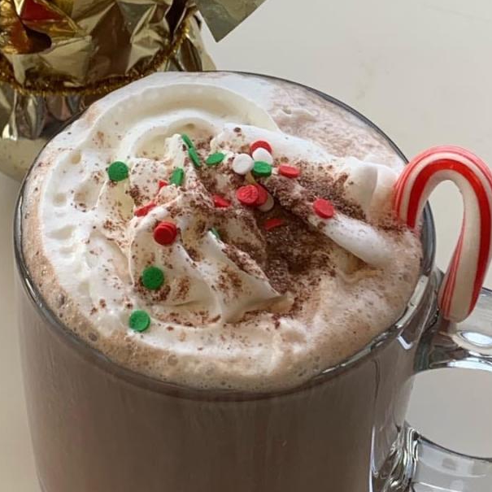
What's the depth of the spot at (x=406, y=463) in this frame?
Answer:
39.0 cm or so.
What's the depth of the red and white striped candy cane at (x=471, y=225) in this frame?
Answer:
35.1 cm or so.
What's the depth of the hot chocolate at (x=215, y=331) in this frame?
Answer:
33.6 cm or so.
